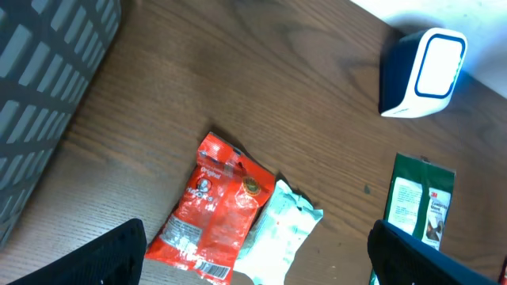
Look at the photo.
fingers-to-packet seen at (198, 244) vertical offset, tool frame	down 16.4 cm
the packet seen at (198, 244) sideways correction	left 6.5 cm
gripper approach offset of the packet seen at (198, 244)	14.4 cm
